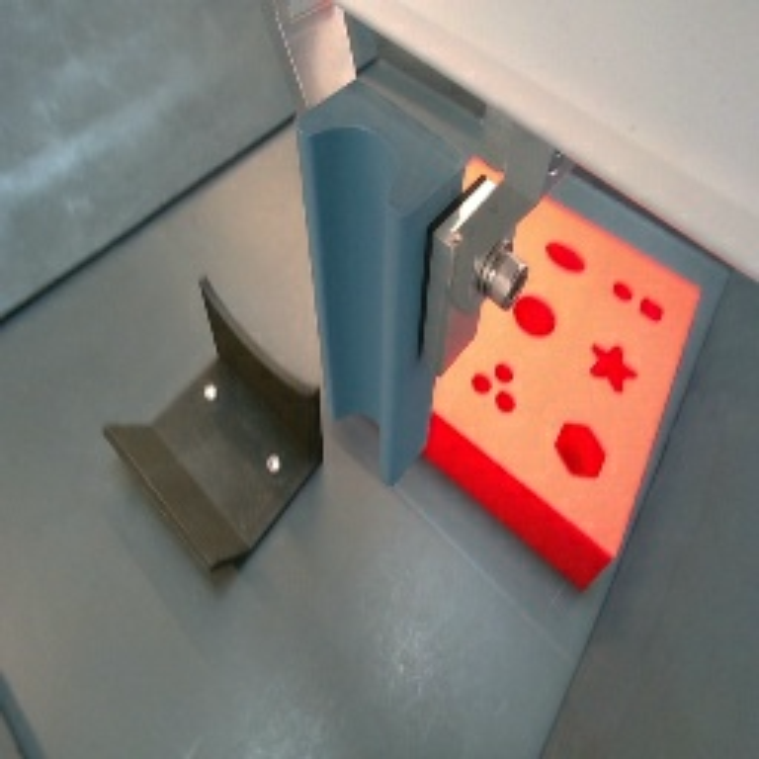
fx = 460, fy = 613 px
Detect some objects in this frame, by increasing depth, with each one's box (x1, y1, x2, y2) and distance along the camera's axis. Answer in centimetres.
- red shape block: [427, 199, 700, 587]; 33.5 cm
- black curved bracket: [104, 279, 323, 569]; 36.2 cm

